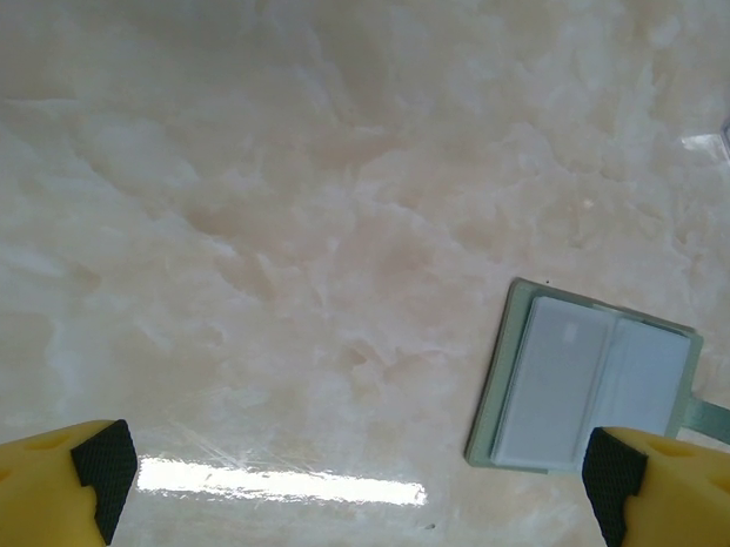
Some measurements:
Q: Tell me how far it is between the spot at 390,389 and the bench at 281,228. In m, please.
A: 0.097
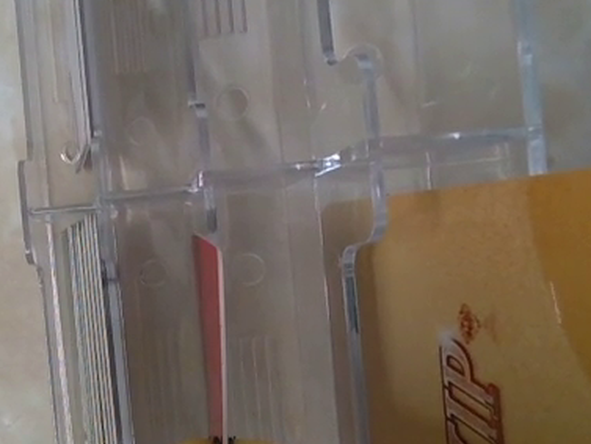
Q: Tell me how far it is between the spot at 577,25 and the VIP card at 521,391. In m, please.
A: 0.139
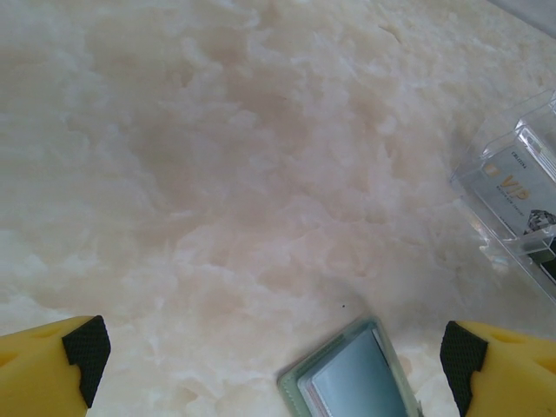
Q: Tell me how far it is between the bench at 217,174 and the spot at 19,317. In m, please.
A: 0.138
